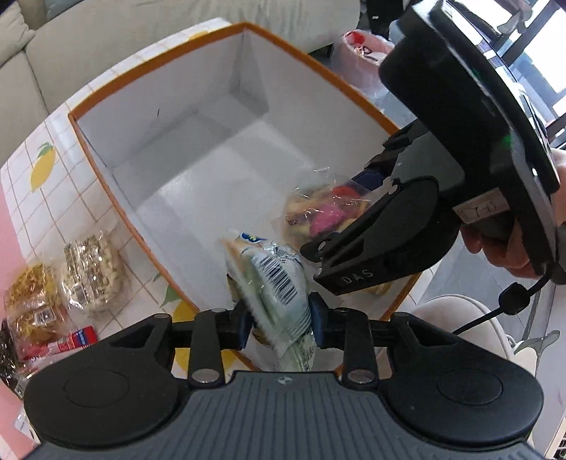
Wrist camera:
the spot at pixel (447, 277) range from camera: 94 cm
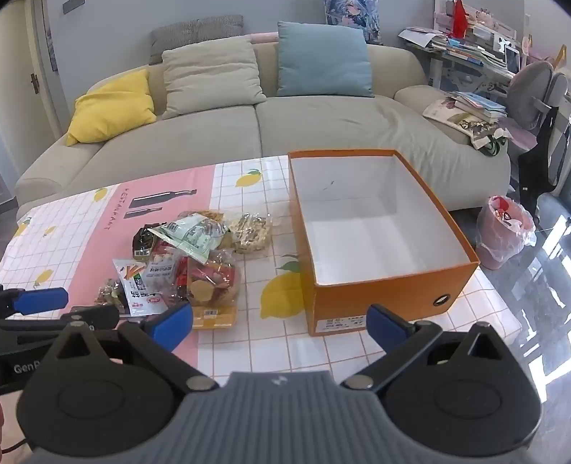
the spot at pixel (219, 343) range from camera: 33 cm
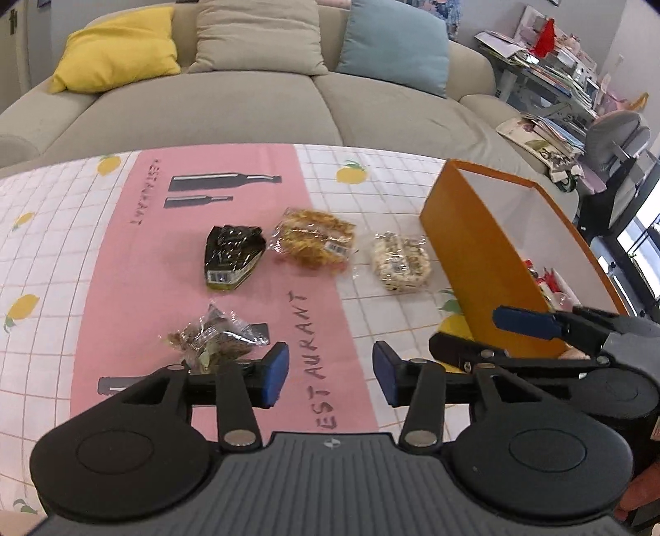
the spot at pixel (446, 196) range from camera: 39 cm
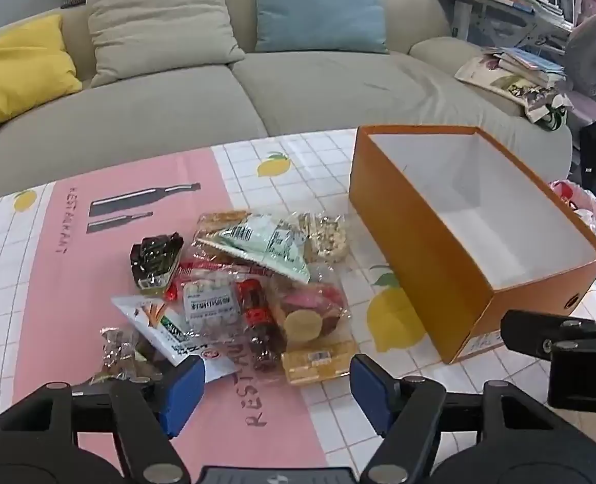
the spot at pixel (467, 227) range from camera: 52 cm
